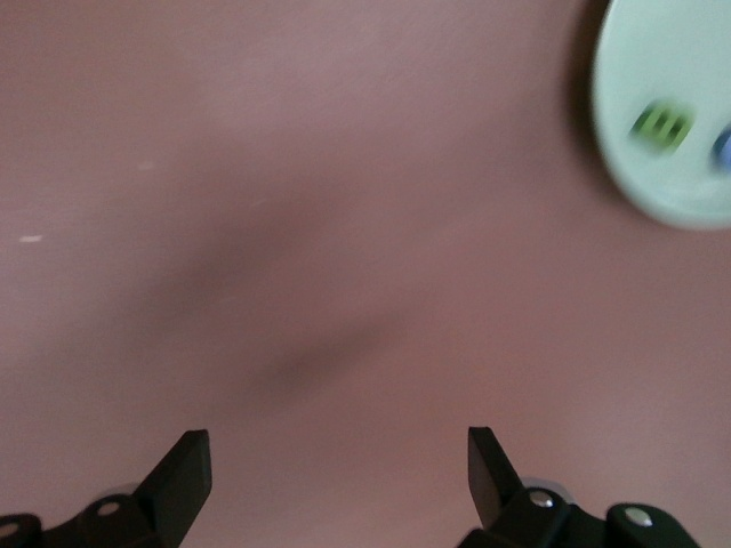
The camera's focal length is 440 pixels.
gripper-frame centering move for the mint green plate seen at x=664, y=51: 0.191 m to the right, then 0.182 m up
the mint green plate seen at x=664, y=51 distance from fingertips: 0.290 m
